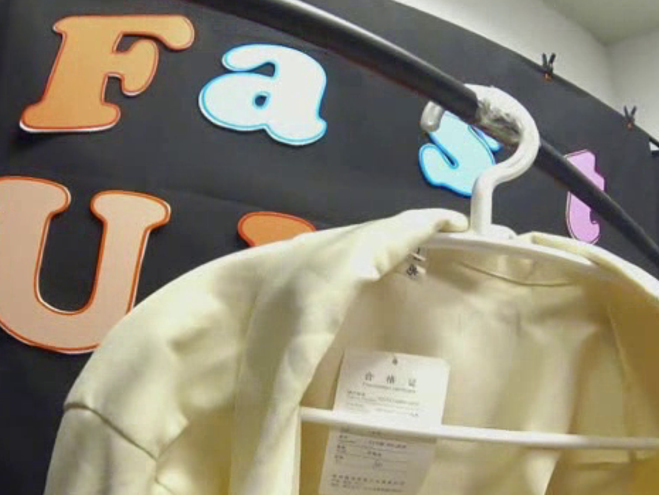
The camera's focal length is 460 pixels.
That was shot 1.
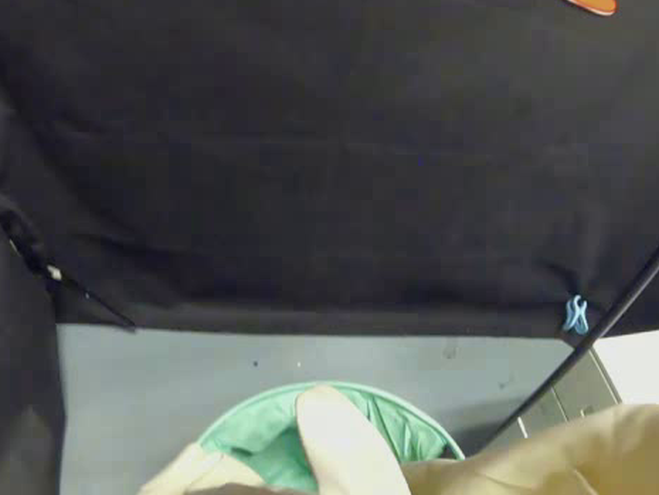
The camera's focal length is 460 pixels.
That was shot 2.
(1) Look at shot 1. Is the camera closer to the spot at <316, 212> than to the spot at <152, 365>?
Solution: No.
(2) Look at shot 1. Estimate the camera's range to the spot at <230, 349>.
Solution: About 21.7 cm.
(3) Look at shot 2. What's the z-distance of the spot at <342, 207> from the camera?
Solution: About 83.3 cm.
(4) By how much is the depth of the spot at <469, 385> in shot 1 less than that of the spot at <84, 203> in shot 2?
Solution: 59.1 cm.
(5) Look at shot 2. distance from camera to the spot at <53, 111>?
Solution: About 64.5 cm.
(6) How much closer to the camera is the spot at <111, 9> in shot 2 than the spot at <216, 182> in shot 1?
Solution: 18.3 cm.
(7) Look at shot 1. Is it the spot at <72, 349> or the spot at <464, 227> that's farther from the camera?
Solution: The spot at <72, 349>.
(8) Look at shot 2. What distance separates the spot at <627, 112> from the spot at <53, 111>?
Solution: About 100.6 cm.
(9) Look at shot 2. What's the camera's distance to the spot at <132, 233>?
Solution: About 85.5 cm.
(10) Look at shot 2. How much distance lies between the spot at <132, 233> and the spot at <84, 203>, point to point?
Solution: About 12.3 cm.
